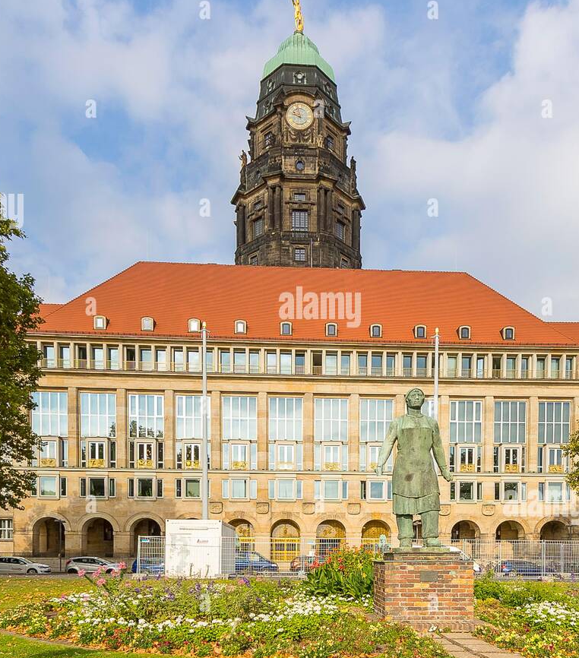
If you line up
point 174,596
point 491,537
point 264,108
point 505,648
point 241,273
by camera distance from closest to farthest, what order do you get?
point 505,648 < point 174,596 < point 491,537 < point 241,273 < point 264,108

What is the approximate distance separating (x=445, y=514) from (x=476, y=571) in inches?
785

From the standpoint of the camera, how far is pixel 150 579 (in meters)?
15.1

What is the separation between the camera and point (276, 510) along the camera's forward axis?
150ft

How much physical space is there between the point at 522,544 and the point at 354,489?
61.3 feet

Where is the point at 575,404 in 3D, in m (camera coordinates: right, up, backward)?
(24.08, -6.36, -46.97)

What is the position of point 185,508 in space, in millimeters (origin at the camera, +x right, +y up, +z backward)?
(-8040, -14079, -45176)

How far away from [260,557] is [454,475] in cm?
2050

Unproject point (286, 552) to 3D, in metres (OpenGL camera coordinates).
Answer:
(-0.20, -17.12, -43.80)

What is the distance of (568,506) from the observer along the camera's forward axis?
45398 mm

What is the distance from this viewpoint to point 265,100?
2873 inches

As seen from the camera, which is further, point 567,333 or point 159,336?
point 567,333

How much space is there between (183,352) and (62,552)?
61.8 feet

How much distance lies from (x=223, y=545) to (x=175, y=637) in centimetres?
1101

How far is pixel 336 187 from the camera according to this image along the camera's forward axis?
6797cm

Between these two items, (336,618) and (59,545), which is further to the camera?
(59,545)

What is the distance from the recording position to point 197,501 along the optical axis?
45487mm

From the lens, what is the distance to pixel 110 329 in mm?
47458

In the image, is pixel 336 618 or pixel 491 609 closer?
pixel 336 618

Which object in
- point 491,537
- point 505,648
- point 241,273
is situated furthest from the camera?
point 241,273

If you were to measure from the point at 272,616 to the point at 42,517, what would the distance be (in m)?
40.6

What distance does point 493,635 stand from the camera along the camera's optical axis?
10665 millimetres

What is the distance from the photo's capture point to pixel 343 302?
168ft
